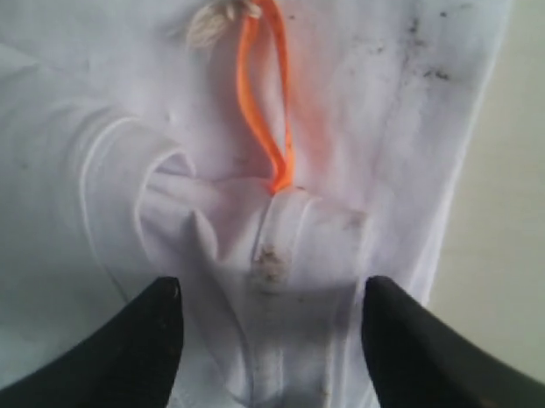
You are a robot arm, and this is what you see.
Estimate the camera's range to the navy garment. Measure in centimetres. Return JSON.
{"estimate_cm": null}
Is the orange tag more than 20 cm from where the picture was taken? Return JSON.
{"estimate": false}
